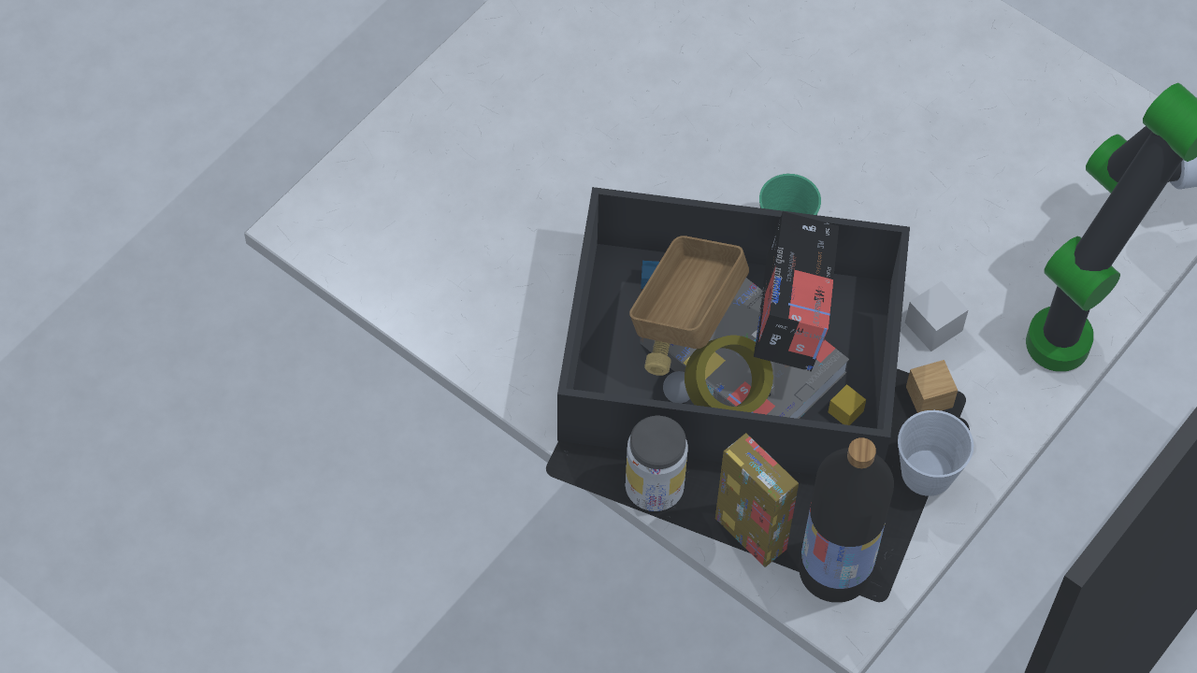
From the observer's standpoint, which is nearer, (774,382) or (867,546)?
(867,546)

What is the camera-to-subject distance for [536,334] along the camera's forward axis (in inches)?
126.88

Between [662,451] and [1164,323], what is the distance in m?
1.577

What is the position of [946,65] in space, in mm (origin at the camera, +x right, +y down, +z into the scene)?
(472, -366, 3443)

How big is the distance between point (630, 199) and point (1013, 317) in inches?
20.23

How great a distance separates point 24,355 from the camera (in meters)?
4.234

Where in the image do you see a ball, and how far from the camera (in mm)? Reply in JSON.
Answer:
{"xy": [675, 388], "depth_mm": 3142}

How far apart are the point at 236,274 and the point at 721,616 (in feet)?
3.358

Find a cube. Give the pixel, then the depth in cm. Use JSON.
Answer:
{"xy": [931, 387], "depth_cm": 314.1}

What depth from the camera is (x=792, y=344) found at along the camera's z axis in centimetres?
305.1

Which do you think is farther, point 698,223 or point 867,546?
point 698,223

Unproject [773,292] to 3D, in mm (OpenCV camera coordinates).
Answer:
(210, -53, 3052)

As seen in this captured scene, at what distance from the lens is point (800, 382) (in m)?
3.150

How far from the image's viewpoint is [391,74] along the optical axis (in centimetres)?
453.4

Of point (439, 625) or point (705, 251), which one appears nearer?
point (705, 251)

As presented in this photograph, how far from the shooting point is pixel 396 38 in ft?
15.004

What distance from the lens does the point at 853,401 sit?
3141 millimetres

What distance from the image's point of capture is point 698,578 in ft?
13.285

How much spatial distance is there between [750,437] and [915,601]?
11.82 inches
